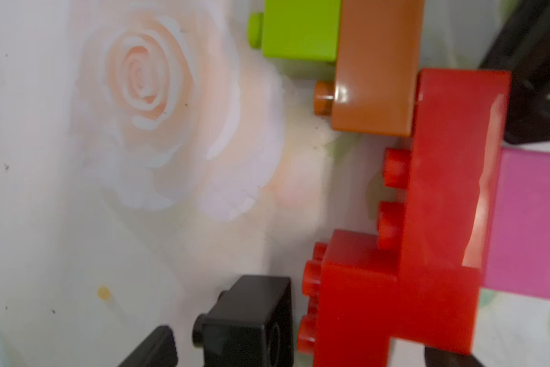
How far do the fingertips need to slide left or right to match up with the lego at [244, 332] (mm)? 18 mm to the left
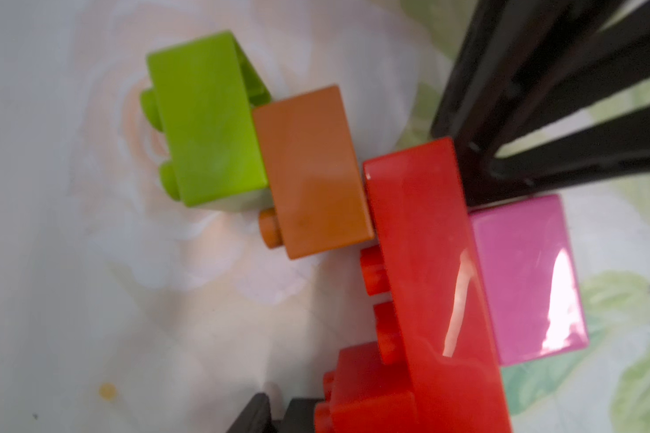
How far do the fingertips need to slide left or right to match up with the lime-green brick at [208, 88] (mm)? 32 mm to the left
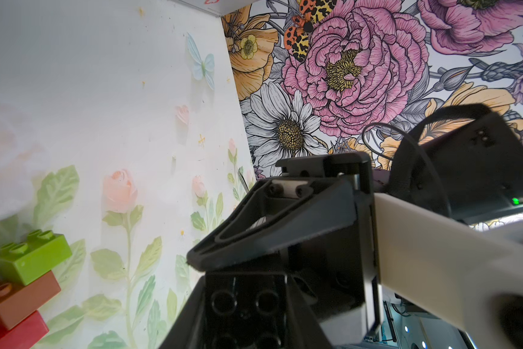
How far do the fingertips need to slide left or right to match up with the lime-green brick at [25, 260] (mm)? 159 mm to the left
